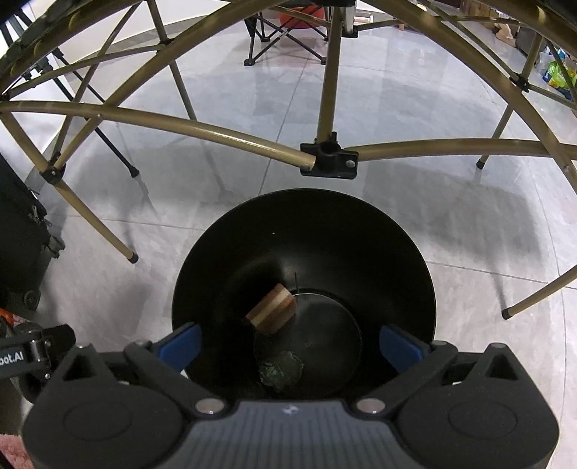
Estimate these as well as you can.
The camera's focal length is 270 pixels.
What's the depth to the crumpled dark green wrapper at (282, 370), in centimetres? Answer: roughly 38.5 centimetres
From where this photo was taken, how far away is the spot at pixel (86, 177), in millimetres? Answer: roughly 726 millimetres
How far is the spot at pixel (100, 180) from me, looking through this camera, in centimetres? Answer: roughly 70.4 centimetres
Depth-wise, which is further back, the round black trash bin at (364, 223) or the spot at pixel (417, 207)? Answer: the spot at pixel (417, 207)
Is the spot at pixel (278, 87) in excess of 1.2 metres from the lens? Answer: no
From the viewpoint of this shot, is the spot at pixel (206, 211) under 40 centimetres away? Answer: no
